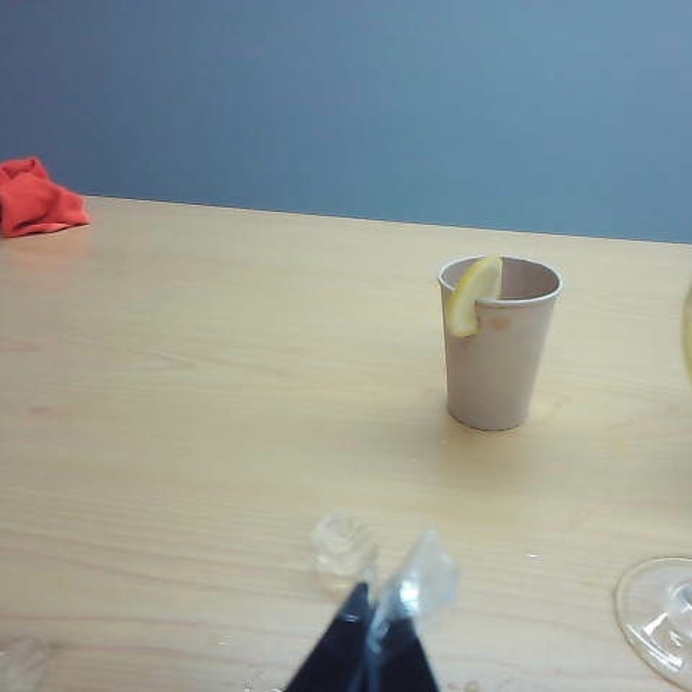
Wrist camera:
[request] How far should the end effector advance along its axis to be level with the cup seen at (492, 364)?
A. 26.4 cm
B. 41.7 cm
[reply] A. 26.4 cm
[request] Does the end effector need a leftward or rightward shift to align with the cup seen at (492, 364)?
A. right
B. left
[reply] A. right
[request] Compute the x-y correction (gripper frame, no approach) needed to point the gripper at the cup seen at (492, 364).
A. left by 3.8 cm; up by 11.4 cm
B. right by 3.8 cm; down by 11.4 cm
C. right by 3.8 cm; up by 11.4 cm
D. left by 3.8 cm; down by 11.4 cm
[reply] B. right by 3.8 cm; down by 11.4 cm
